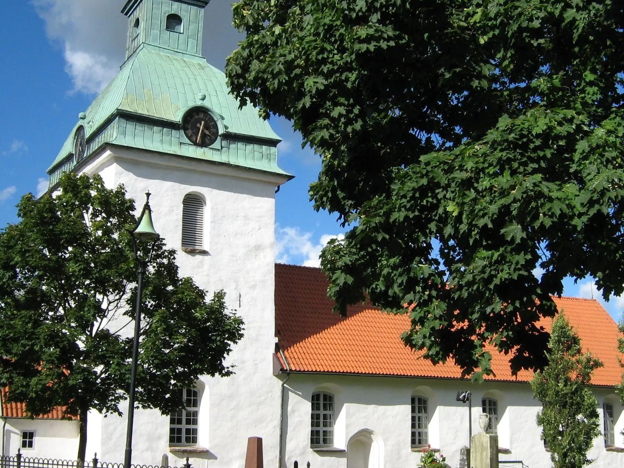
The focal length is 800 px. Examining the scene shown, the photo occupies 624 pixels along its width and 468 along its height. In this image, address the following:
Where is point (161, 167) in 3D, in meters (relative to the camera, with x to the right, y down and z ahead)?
(-4.46, -1.98, 23.74)

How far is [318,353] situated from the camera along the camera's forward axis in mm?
24823

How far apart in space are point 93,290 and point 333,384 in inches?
407

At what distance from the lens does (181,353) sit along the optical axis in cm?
1592

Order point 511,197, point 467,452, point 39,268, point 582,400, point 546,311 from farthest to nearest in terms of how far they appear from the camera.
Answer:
1. point 582,400
2. point 467,452
3. point 39,268
4. point 546,311
5. point 511,197

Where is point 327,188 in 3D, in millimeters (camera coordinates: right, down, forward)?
(223, -655, 11447)

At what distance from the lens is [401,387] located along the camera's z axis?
83.8 ft

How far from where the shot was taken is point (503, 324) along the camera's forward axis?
9.72 meters

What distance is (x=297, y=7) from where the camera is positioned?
1174cm

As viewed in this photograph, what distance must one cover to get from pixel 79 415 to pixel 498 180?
37.1 feet

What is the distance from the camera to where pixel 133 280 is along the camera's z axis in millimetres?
16411

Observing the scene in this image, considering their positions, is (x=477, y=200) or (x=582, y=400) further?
(x=582, y=400)

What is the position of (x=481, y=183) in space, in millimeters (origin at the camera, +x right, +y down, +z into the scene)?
(1850, -546, 8664)

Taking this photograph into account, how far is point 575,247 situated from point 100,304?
1044cm

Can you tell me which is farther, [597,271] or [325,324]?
[325,324]

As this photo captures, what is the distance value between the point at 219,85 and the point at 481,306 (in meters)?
18.4

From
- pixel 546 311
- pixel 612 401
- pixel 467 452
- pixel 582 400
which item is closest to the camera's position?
pixel 546 311

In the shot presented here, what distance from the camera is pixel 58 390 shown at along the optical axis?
1536 cm

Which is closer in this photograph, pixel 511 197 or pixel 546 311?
pixel 511 197

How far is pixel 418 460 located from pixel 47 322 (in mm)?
13831

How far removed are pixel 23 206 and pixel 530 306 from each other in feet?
36.0

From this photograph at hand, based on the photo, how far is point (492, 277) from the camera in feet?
29.1

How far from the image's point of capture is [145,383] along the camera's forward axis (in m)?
16.1
